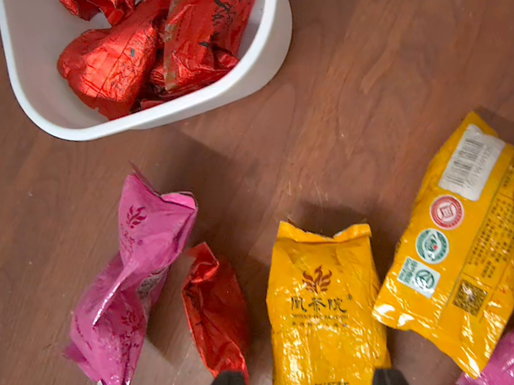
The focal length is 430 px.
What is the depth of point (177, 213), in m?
0.231
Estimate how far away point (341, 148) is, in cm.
25.1
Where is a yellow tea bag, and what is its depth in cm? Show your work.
Pixel: (490, 188)
Opposite edges: (428, 339), (509, 145)
Span in pixels = sqrt((509 - 428)^2 + (339 - 145)^2) = 210 px
Real span: about 9.4 cm
Distance = focal length * real span / span in pixels = 430 * 9.4 / 210 = 19.2 cm
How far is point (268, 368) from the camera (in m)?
0.255
